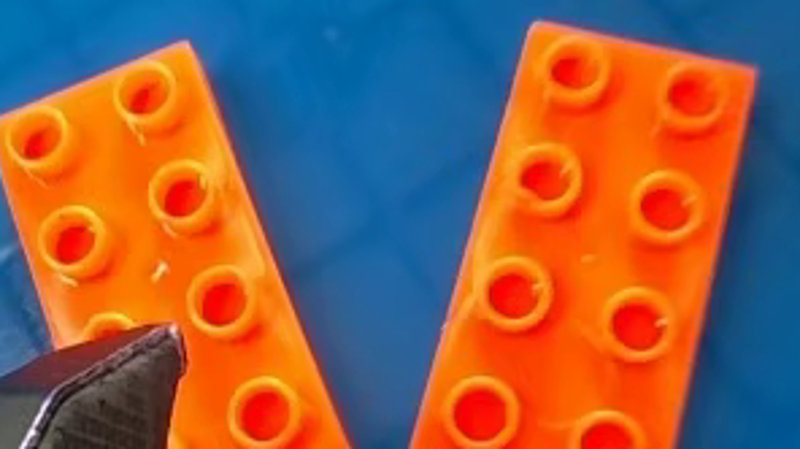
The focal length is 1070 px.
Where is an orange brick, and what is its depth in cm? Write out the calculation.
Position in the image: (574, 328)
Endpoints: (471, 238), (706, 301)
Size in pixels = √((706 − 471)² + (301 − 238)²) = 243 px
Physical size ≈ 3.1 cm
Depth = focal length × physical size / size in pixels = 1070 × 3.1 / 243 = 13.7 cm
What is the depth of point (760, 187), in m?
0.146
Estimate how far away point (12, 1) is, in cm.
16.5
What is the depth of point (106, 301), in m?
0.142
